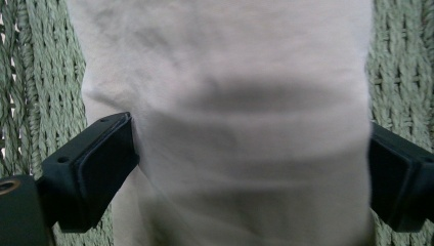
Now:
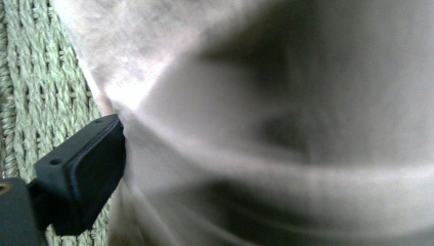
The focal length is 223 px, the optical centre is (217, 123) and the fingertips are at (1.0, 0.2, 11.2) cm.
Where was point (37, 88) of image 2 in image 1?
[57, 96]
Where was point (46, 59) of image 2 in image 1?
[64, 73]
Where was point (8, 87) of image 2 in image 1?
[34, 96]
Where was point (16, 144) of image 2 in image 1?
[40, 142]
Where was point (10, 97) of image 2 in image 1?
[36, 104]
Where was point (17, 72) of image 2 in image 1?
[41, 83]
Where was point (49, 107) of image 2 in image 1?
[66, 112]
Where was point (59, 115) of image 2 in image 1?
[74, 118]
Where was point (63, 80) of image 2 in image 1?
[78, 90]
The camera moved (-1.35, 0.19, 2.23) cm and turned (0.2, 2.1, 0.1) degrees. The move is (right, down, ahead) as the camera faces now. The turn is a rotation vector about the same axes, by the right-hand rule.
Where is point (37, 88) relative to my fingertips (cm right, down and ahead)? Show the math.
Match in image 1: (57, 96)
Lens distortion: small
With the camera's turn undone = (57, 96) rotated by (-0.2, -2.1, -0.1) degrees = (44, 96)
Parallax in y = 96 - 88 = 8 px, too small to triangulate
Depth ≈ 11.9 cm
Right of the camera = (x - centre x) · depth / focal length = (37 - 217) · 11.9 / 223 = -9.6 cm
Down from the camera = (y - centre y) · depth / focal length = (88 - 123) · 11.9 / 223 = -1.9 cm
From the fingertips = (right, down, depth) - fingertips = (-9.6, -1.9, 11.9) - (1.0, 0.2, 11.2) = (-10.6, -2.1, 0.7) cm
Between the fingers? no
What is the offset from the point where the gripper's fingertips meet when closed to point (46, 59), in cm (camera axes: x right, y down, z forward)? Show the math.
Match in image 1: (64, 73)
Lens distortion: small
With the camera's turn undone = (64, 73) rotated by (-0.2, -2.1, -0.1) degrees = (52, 73)
Parallax in y = 73 - 59 = 14 px
Pixels from centre = 73 - 123 = -50 px
Depth = (focal length · move down - pixels from centre · move ahead) / parallax = (223 · 0.19 - (-50) · 2.23) / 14 = (42.37 - (-111.5)) / 14 = 153.87 / 14 = 11.0 cm
Right of the camera = (x - centre x) · depth / focal length = (46 - 217) · 11.0 / 223 = -8.4 cm
Down from the camera = (y - centre y) · depth / focal length = (59 - 123) · 11.0 / 223 = -3.2 cm
From the fingertips = (right, down, depth) - fingertips = (-8.4, -3.2, 11.0) - (1.0, 0.2, 11.2) = (-9.4, -3.4, -0.2) cm
Between the fingers? no
